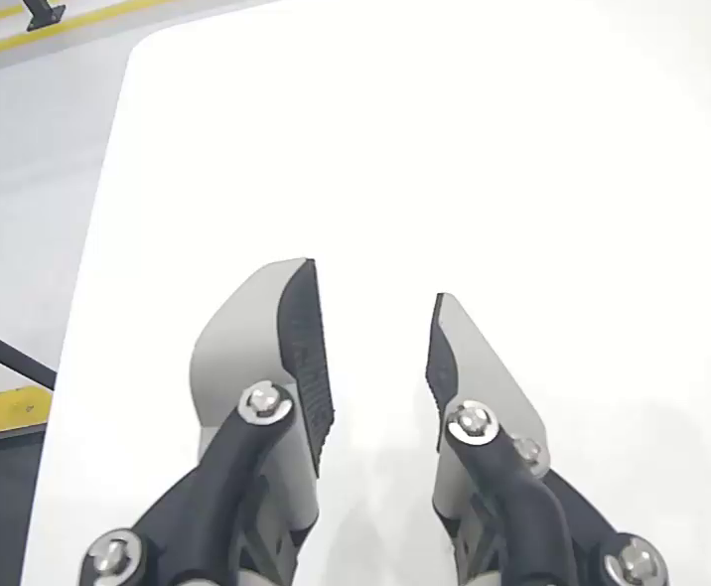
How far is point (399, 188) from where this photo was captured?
0.27 m

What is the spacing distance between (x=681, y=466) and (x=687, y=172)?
15.5cm

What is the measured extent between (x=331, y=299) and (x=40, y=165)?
4.893 feet

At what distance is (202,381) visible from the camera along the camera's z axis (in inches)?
4.04

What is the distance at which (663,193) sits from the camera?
235 millimetres

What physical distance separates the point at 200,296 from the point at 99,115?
1496 millimetres

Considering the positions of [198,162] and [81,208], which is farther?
[81,208]

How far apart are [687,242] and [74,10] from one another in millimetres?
2208

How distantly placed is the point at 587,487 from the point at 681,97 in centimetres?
23.4

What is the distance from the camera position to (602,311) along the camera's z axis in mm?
207

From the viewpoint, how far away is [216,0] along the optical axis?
1.72 m

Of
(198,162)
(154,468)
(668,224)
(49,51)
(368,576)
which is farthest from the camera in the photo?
(49,51)

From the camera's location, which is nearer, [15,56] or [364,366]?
[364,366]

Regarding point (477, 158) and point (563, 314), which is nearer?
point (563, 314)

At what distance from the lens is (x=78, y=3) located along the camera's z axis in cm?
175.9

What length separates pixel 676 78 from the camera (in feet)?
0.91

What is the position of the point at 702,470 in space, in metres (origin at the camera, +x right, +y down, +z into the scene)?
(0.128, 0.066, 0.166)

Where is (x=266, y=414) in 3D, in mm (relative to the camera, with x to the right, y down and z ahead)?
(-16, 22, 87)

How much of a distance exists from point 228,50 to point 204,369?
1.140 ft

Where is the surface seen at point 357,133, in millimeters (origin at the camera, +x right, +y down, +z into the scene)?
(2, -99, 296)

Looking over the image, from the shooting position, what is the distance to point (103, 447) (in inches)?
8.29

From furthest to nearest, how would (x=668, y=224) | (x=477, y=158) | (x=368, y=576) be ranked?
(x=477, y=158)
(x=668, y=224)
(x=368, y=576)

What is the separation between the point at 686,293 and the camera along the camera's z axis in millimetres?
204
